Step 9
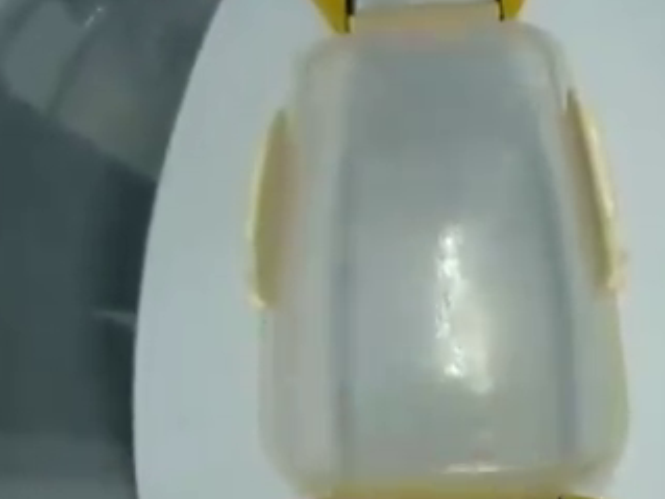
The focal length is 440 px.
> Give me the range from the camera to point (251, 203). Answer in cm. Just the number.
24.9
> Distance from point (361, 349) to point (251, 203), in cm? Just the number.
11.6
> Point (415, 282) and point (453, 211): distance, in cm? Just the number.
3.5
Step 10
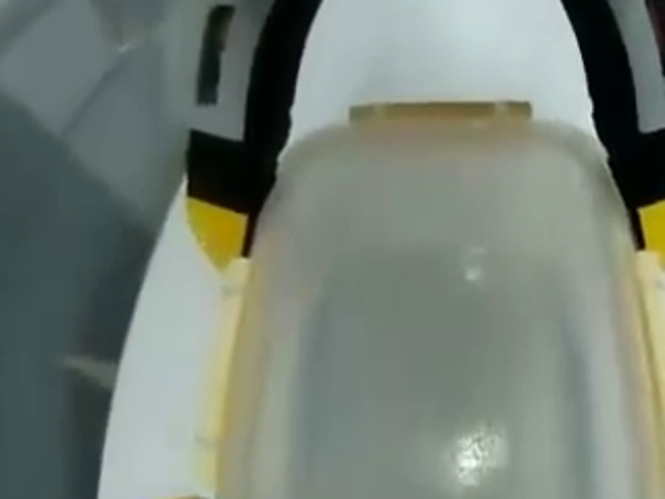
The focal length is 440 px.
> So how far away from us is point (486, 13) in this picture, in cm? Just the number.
30.3
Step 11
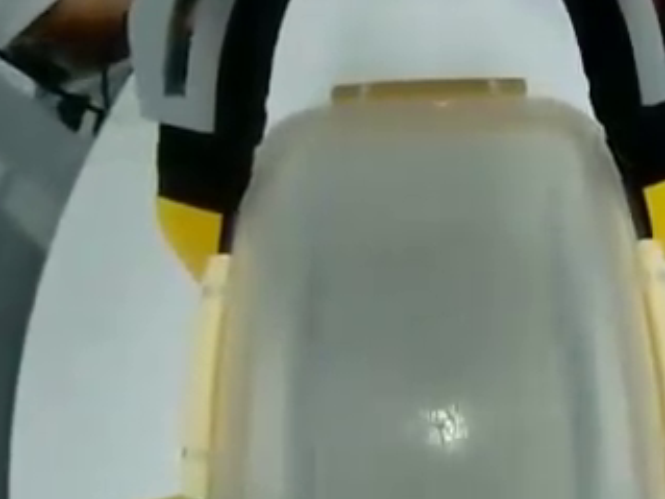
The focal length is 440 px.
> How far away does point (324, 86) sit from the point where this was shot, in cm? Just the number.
25.4
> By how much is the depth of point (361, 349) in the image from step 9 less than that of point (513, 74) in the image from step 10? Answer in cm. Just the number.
7.9
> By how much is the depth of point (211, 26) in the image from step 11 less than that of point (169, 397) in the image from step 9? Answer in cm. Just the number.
14.6
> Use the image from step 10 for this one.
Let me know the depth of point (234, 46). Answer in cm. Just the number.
9.1
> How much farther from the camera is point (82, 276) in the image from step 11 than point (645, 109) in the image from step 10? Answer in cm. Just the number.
14.9
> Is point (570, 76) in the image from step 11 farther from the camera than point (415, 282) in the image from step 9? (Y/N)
Y
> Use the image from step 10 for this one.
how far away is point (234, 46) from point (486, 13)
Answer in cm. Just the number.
29.1
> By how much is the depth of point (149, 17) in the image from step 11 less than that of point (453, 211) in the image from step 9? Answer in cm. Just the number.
9.8
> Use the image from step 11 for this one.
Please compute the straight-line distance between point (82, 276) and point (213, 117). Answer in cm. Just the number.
18.2
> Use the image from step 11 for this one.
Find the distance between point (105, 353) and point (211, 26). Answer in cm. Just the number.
17.6
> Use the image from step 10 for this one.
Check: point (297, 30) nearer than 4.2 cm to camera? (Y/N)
N
